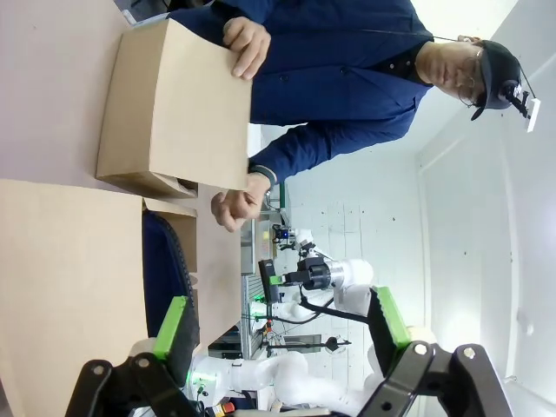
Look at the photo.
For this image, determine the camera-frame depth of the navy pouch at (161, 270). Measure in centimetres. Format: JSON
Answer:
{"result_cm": 41.1}
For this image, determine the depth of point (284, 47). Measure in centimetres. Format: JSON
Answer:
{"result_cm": 58.7}
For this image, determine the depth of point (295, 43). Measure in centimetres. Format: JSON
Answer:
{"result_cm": 58.0}
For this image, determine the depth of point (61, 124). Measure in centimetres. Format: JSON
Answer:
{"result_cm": 29.1}
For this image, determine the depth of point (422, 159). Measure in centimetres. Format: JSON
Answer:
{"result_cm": 365.5}
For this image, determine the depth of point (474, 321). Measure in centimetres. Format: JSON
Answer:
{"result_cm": 230.3}
